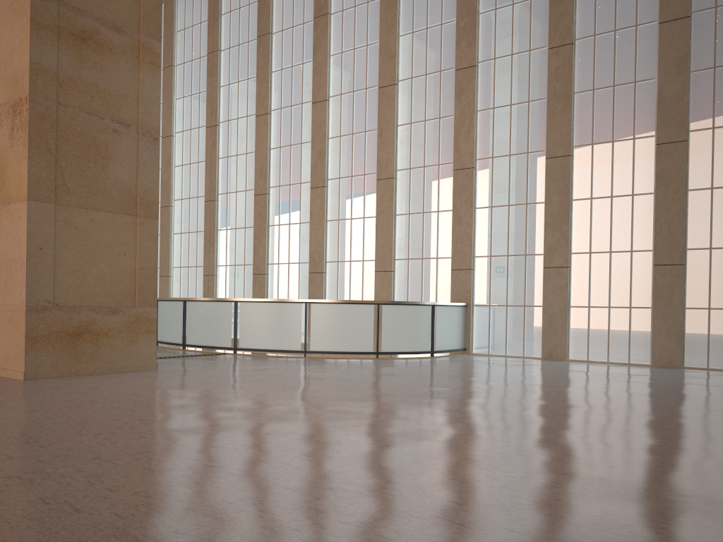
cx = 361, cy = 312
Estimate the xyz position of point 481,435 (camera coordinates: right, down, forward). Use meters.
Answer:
(1.48, 1.52, 7.69)

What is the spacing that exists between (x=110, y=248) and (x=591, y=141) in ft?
47.1

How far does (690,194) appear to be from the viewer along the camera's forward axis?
698 inches

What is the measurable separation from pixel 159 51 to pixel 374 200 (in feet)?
36.1

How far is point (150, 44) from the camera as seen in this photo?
14356 millimetres

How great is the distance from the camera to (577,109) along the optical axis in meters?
19.6

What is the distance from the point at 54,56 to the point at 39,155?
207 cm

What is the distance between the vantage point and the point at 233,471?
5.78 meters

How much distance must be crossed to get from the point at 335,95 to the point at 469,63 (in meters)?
5.99

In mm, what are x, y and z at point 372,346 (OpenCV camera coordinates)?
(331, 1037, 18922)

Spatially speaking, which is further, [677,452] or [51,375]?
[51,375]

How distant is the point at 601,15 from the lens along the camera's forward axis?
19.2 meters

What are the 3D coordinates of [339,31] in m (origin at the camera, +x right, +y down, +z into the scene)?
(-0.90, -11.30, 25.16)

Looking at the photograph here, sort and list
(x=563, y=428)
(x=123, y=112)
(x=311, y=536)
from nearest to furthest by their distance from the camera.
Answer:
(x=311, y=536)
(x=563, y=428)
(x=123, y=112)

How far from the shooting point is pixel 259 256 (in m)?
27.5

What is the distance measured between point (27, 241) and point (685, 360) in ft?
55.5

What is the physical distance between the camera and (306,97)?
26.1 metres

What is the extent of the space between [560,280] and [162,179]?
21.0 meters

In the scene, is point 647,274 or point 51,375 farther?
point 647,274

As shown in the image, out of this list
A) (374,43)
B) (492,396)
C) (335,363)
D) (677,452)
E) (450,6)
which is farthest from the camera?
(374,43)

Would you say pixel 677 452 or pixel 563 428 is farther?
pixel 563 428

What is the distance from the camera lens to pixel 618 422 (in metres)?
8.77

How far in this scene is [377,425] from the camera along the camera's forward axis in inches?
323
